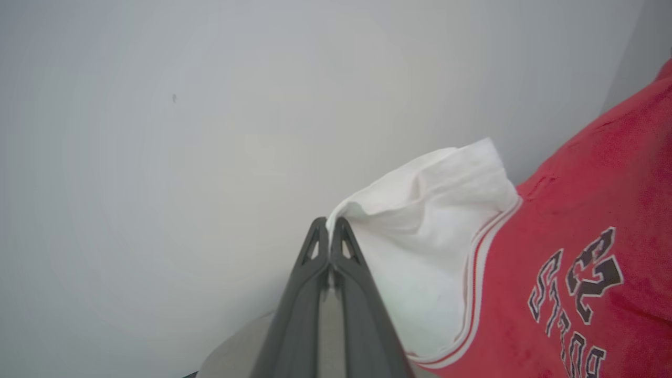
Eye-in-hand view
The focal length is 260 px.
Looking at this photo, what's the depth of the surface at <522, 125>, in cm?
45.8

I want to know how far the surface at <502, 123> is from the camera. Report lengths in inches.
17.9

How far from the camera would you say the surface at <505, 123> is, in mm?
456

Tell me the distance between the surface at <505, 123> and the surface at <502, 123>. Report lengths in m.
0.006

